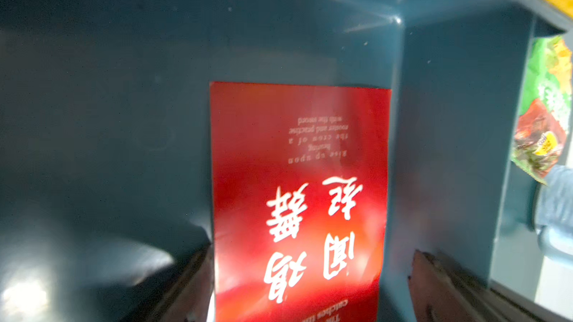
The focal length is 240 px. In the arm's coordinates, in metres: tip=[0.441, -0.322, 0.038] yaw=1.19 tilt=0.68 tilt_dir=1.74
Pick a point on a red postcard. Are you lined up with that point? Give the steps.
Red postcard: at (299, 199)
Where the gripper would land if lowered vertically: (295, 248)
Error right in the picture ≈ 0.001 m
Error up in the picture ≈ 0.021 m
Picture right, in the arm's axes = (cos(yaw), sin(yaw)) = (cos(1.19), sin(1.19)) = (0.372, 0.928)
Picture up, in the arm's axes = (-sin(yaw), cos(yaw)) = (-0.928, 0.372)
Move = error right * picture right + error up * picture up = 0.001 * (0.372, 0.928) + 0.021 * (-0.928, 0.372) = (-0.019, 0.009) m
Target = tip + move = (0.441, -0.322) + (-0.019, 0.009) = (0.422, -0.313) m
Length of the move = sqrt((-0.019)^2 + 0.009^2) = 0.021 m
Lined up (within 0.02 m)? 0.021 >= 0.02, so no
